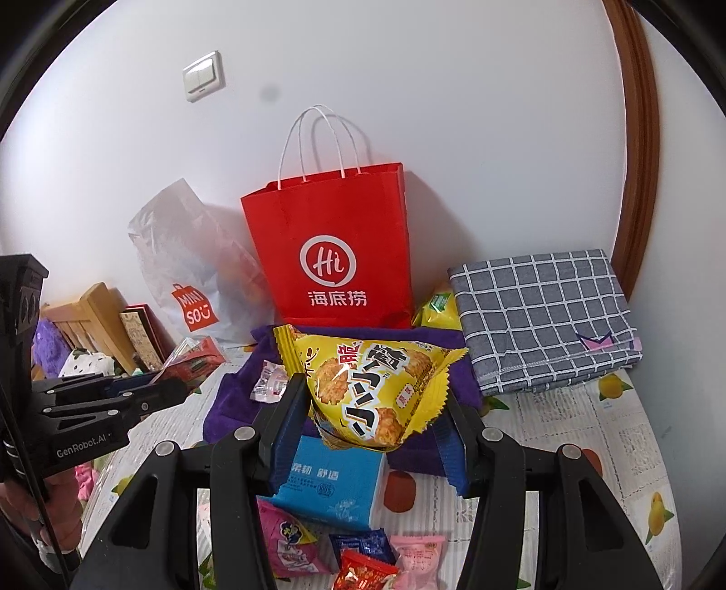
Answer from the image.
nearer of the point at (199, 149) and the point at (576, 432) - The point at (576, 432).
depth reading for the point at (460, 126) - 13.9 inches.
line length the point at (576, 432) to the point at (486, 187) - 15.7 inches.
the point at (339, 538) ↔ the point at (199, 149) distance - 25.2 inches.
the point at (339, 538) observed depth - 8.1 inches.
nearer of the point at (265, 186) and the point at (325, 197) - The point at (325, 197).
